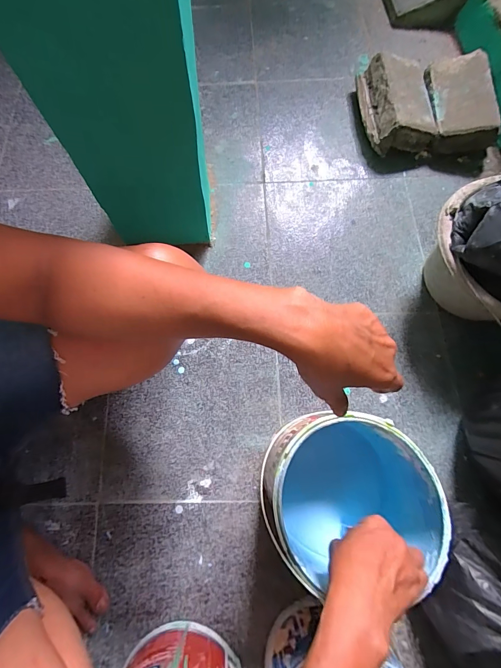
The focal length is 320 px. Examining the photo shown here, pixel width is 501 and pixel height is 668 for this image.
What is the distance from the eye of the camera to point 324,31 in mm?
770

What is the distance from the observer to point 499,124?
0.630 m

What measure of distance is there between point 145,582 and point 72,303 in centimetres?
48.9

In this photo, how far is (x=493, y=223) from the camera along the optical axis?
452mm

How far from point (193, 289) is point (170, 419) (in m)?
0.399

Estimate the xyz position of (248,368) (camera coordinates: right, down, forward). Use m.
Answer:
(-0.012, 0.053, 0.603)

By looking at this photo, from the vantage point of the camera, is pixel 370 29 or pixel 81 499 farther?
pixel 370 29

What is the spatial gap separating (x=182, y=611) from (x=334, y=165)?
33.23 inches

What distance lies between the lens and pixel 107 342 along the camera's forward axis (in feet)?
0.906

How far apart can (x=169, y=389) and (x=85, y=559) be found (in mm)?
274

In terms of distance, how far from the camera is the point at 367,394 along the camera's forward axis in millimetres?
607

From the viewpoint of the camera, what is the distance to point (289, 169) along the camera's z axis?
693mm

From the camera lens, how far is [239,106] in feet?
2.333

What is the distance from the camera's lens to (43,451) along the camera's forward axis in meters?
0.545

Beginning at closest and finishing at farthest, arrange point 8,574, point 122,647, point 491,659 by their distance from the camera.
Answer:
point 8,574, point 491,659, point 122,647

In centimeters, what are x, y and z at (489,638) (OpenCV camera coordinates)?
(25.8, 33.0, 44.8)

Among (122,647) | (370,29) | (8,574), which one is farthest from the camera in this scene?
(370,29)

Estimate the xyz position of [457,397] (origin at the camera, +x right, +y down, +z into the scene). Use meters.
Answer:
(0.342, 0.098, 0.618)

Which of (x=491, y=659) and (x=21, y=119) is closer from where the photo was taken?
(x=491, y=659)

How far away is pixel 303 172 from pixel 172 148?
0.384m

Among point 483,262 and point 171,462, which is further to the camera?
point 171,462

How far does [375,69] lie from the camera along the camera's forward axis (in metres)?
0.667

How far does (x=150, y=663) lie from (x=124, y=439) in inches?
10.56
